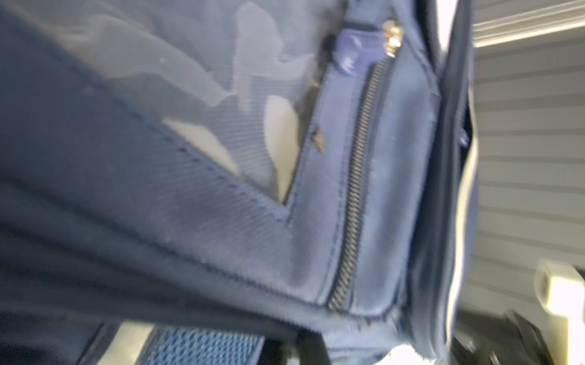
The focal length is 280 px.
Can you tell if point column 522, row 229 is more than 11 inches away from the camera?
Yes
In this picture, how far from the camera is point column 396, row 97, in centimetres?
11.4
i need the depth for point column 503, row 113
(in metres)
0.646
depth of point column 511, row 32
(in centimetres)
63.1
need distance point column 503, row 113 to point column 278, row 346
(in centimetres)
78.2
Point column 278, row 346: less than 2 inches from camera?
No
